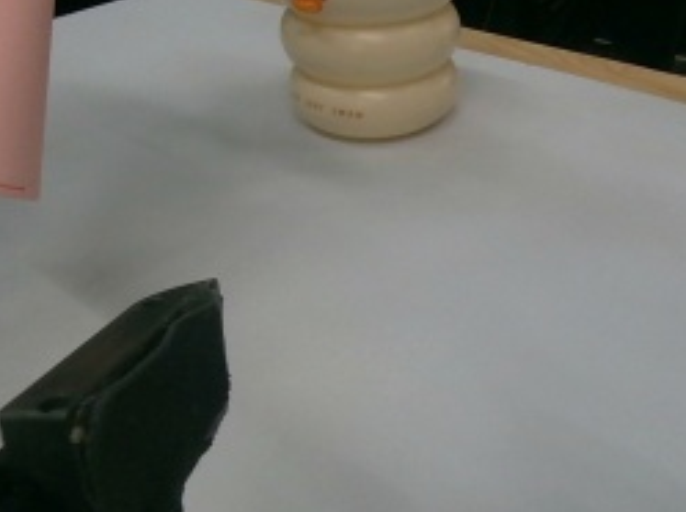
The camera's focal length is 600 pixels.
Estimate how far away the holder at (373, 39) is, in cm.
33.2
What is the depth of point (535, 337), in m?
0.228
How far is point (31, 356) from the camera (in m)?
0.223
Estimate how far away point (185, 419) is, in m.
0.078
